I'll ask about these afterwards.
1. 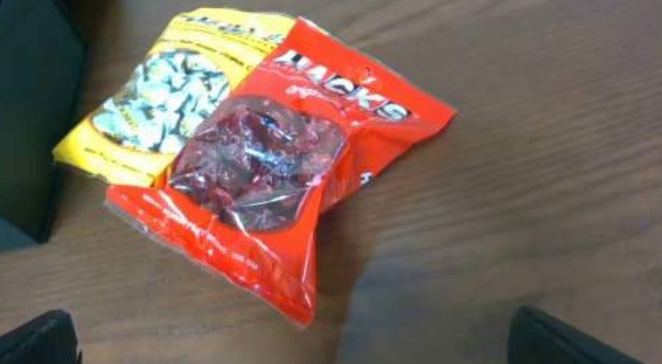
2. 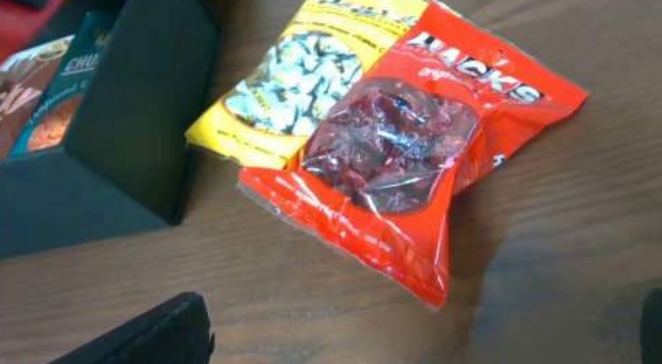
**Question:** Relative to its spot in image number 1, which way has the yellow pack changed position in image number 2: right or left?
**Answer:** right

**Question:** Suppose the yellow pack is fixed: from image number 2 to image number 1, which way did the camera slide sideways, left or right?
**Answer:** right

